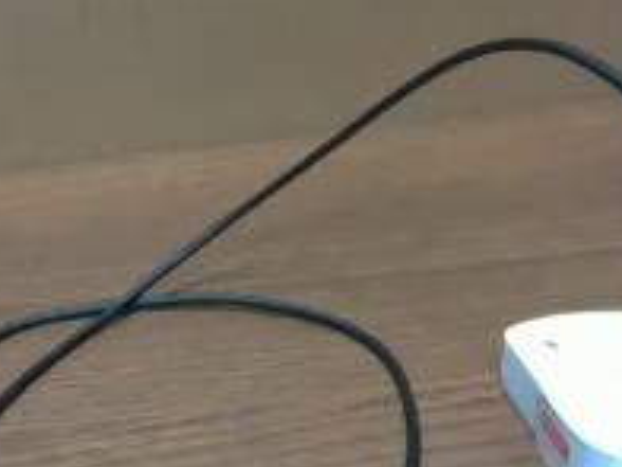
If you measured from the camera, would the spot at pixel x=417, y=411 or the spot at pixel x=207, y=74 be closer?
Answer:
the spot at pixel x=417, y=411
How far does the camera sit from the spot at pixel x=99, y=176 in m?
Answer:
about 0.601 metres
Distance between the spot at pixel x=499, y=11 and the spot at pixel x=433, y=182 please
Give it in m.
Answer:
about 0.125 metres
